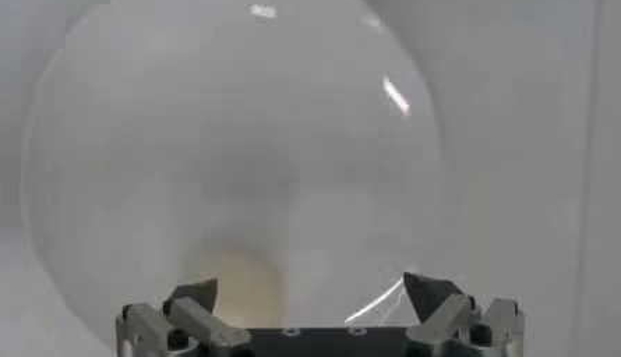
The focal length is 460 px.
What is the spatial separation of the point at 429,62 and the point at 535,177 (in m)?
0.159

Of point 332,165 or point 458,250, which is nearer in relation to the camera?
point 332,165

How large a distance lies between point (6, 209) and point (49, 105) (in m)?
0.076

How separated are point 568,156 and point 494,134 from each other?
0.307ft

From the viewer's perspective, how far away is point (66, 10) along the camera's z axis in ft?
1.007

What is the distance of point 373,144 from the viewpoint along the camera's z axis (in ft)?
1.263

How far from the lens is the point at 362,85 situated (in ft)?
1.233

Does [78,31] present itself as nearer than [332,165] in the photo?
Yes

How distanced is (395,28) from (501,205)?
193mm

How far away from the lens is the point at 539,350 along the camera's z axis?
1.532 feet

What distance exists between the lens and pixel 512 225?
0.446m

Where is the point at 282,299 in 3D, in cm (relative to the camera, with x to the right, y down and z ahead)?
(-2.3, 9.6, 36.5)

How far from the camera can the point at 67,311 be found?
31.4 cm

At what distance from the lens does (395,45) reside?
37.7 cm

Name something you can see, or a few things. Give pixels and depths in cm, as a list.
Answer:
- plate [235, 110]: 34.6 cm
- baozi [242, 280]: 35.3 cm

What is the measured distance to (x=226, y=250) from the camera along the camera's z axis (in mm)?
349

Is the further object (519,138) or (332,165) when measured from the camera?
(519,138)

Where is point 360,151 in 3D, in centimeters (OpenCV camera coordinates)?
(4.1, -2.2, 38.2)
